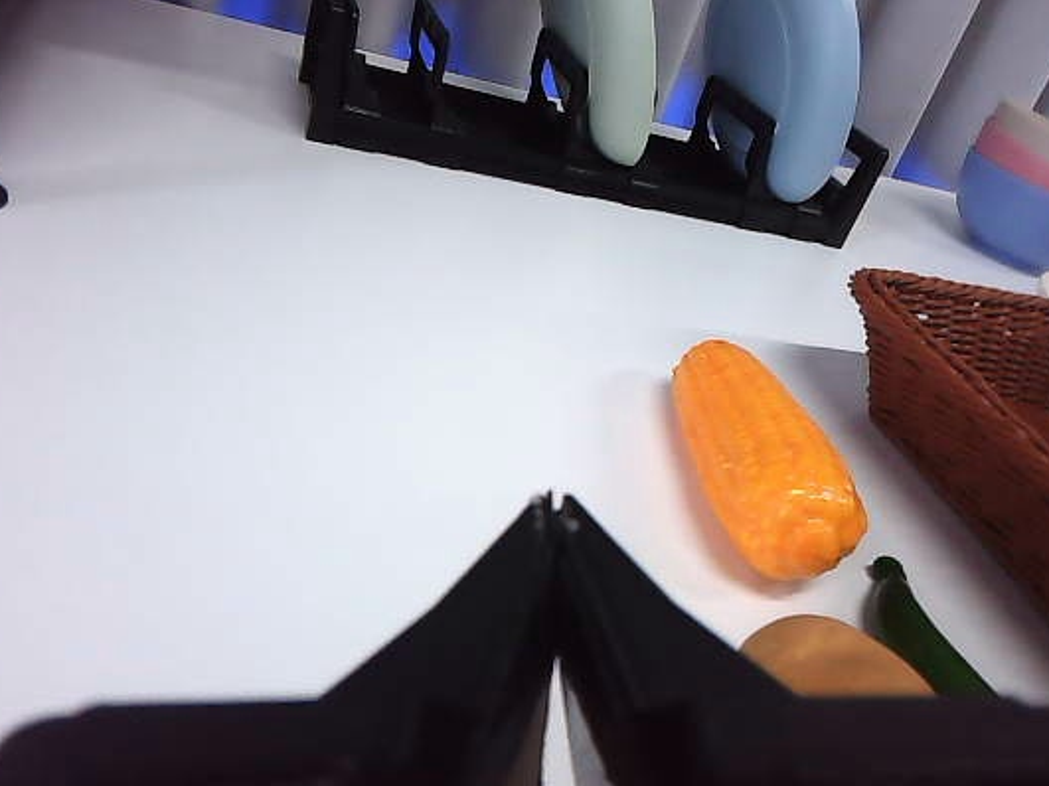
<question>Ignore everything else; how wide is the corn at column 779, row 486? Measure in centimeters. Answer in a sentence.</question>
<answer>The real-world width of the corn at column 779, row 486 is close to 4.9 centimetres.</answer>
<question>So which is further, the cucumber at column 897, row 619 or the blue bowl at column 1028, row 226? Answer in a sentence.</question>
<answer>Measured from the camera, the farther of the cucumber at column 897, row 619 and the blue bowl at column 1028, row 226 is the blue bowl.</answer>
<question>What depth does the camera see the corn at column 779, row 486 at? Measure in centimeters. Answer in a sentence.</question>
<answer>The corn at column 779, row 486 lies at roughly 29.9 centimetres from the camera.</answer>
